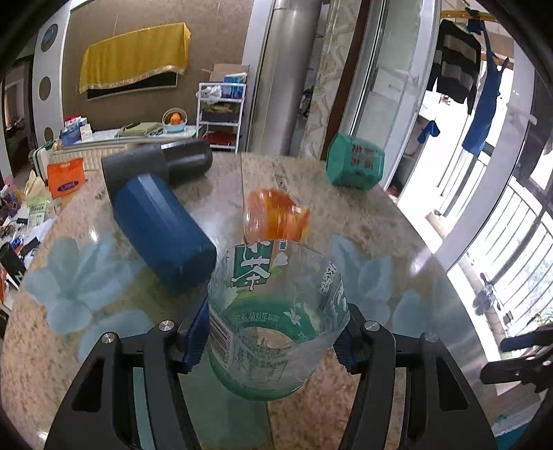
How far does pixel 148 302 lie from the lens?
0.556 ft

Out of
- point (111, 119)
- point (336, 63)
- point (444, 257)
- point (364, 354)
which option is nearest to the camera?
point (364, 354)

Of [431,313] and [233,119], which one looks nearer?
[431,313]

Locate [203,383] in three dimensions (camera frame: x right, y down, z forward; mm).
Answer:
(-54, 120, 129)

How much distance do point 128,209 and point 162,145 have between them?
143 millimetres

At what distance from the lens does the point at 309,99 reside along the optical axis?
1.423 metres

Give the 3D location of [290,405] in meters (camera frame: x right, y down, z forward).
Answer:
(0.014, 0.138, 0.125)

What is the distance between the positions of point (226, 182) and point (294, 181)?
0.419ft

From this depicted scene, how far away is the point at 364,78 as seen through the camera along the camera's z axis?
1.025m

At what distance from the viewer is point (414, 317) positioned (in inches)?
7.89

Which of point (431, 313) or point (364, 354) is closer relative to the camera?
point (364, 354)

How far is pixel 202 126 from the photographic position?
4.994ft

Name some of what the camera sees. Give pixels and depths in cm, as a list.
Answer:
- dark flask [166, 163]: 26.3 cm
- orange plastic cup [273, 216]: 20.8 cm
- round stone-pattern table [397, 242]: 30.5 cm
- green tea label [252, 265]: 11.0 cm
- green box [356, 163]: 35.2 cm

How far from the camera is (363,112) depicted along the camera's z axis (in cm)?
125.4

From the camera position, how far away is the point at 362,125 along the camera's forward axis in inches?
51.84

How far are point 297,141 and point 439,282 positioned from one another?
5.003 ft

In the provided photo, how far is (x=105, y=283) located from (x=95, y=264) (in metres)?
0.035

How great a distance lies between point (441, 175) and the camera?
5.672ft
